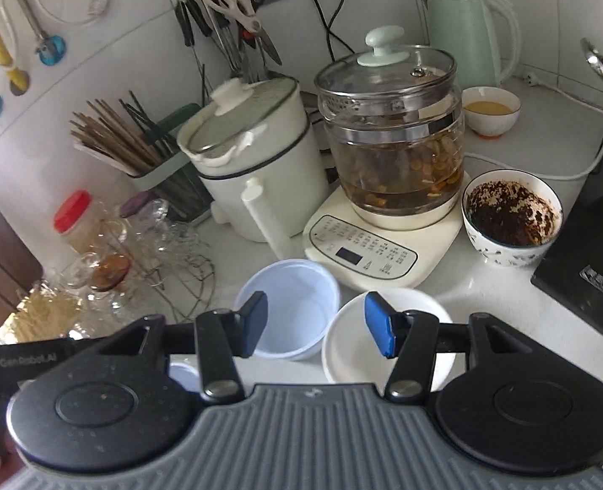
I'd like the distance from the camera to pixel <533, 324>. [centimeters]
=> 25.1
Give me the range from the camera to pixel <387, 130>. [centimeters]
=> 25.3
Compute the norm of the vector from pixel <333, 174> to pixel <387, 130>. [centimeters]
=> 22.5
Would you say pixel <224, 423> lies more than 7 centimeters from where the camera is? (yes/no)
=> no
